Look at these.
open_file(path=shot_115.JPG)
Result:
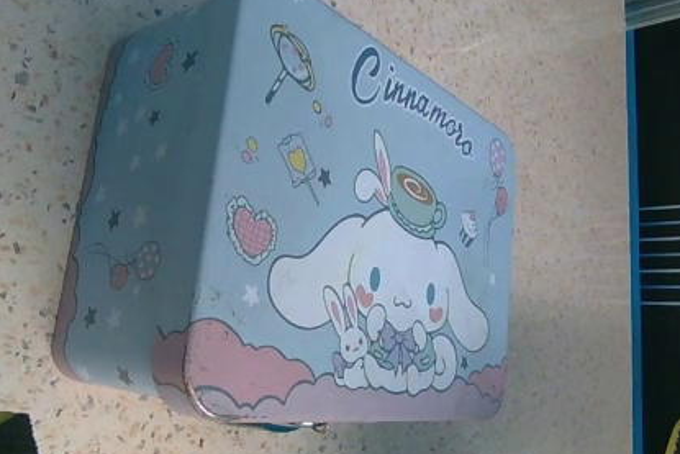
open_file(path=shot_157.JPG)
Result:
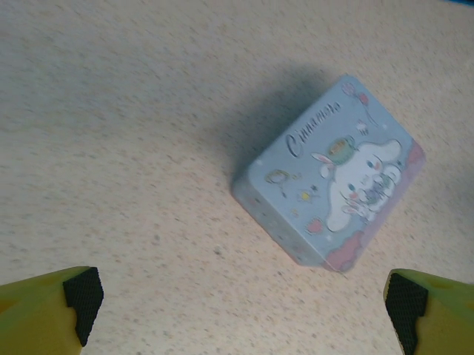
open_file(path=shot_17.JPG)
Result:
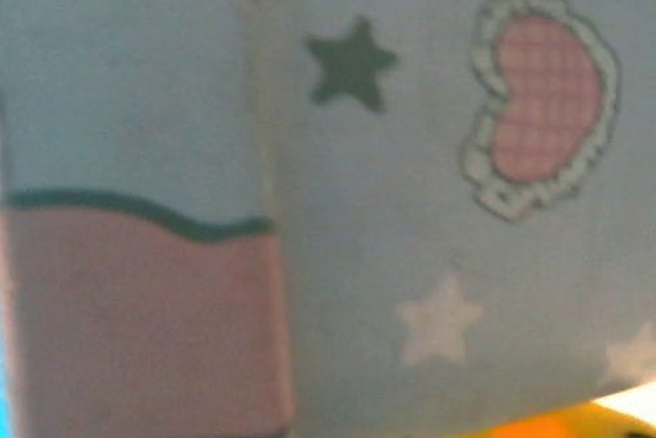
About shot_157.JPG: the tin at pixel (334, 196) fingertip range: 20 cm
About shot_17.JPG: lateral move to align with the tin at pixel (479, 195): right: 1 cm
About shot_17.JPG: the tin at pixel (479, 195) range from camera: 6 cm
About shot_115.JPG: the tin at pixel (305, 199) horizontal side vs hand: left
